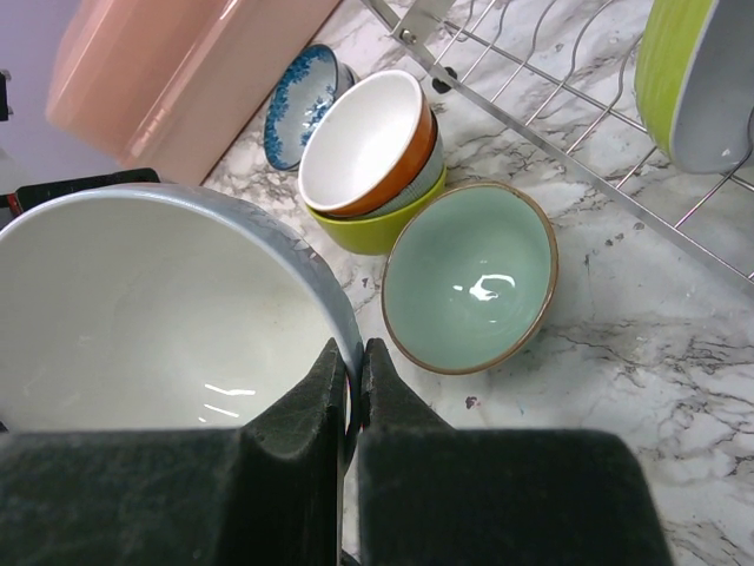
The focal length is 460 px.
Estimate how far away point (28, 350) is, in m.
0.152
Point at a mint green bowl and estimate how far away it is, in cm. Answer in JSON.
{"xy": [471, 277], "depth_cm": 33.7}
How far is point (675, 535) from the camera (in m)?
0.226
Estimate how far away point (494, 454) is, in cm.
3.3
